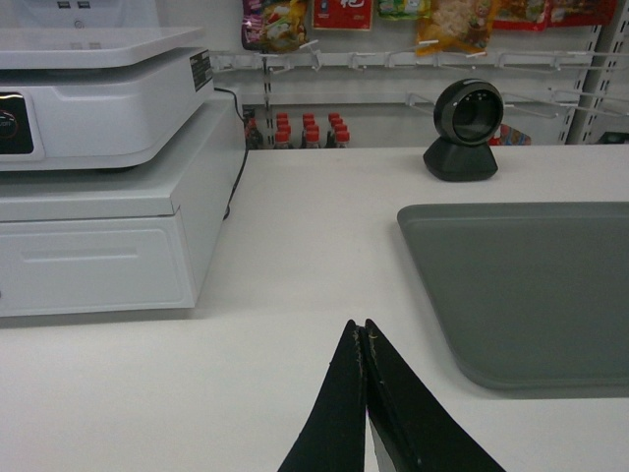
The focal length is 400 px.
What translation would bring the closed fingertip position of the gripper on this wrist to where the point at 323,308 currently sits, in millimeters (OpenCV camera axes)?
(-7, 33, 241)

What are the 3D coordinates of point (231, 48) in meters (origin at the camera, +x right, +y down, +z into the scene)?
(-0.240, -0.521, 1.055)

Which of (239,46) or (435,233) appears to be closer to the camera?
(435,233)

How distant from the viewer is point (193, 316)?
0.330 m

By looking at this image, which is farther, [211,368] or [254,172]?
[254,172]

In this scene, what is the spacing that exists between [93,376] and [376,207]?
358mm

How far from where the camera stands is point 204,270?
35.5 cm

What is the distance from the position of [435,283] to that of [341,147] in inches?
24.24

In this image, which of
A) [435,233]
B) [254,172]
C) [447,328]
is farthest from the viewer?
[254,172]

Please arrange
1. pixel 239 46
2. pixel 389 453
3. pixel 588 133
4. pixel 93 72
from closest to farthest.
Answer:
pixel 389 453 < pixel 93 72 < pixel 239 46 < pixel 588 133

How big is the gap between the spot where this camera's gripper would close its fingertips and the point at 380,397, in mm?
24

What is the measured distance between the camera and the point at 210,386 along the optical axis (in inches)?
10.65

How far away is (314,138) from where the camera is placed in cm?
90.3

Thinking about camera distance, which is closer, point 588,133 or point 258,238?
point 258,238

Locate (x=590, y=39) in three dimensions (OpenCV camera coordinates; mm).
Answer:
(745, -567, 1095)

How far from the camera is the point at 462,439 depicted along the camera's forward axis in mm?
64

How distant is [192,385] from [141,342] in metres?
0.064

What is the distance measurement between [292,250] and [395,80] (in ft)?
2.861

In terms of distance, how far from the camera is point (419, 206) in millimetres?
465

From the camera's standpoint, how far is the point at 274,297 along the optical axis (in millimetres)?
353

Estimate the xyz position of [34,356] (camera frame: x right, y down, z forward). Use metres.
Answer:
(-0.213, 0.084, 0.293)

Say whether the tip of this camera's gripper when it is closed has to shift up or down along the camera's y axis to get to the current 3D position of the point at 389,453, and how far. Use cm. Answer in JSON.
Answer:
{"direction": "down", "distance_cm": 1.8}

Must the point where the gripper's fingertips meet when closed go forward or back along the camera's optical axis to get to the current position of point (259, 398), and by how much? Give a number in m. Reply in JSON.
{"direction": "forward", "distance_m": 0.161}

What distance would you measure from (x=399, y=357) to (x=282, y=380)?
20.8 cm

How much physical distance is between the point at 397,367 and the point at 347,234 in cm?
37.5

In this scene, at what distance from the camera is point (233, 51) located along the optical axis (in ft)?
3.464

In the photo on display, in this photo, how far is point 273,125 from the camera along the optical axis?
3.852 ft
